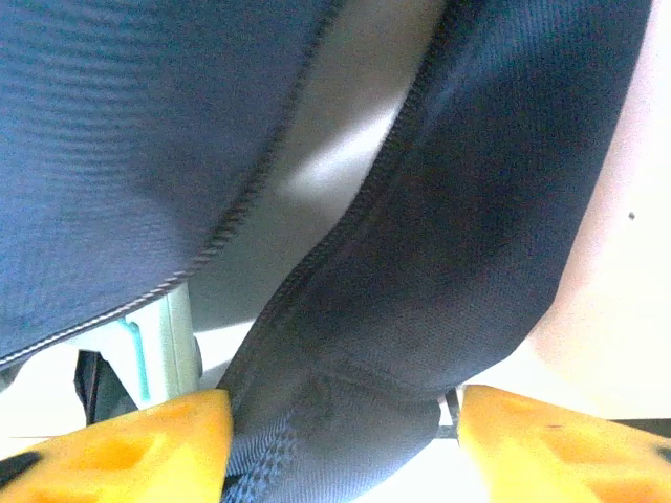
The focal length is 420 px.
Need the closer of the surface at 647,320 and the surface at 409,408 to the camera. Use a full sentence.
=> Between the surface at 647,320 and the surface at 409,408, the one that comes first in depth is the surface at 647,320.
what's the real distance the surface at 649,449 to the surface at 647,320
Use a full sentence.
=> Between the surface at 649,449 and the surface at 647,320, the distance is 35 mm.
How far from the surface at 409,408 is the surface at 470,391? Use a full sentence.
=> The straight-line distance between the surface at 470,391 and the surface at 409,408 is 27 mm.
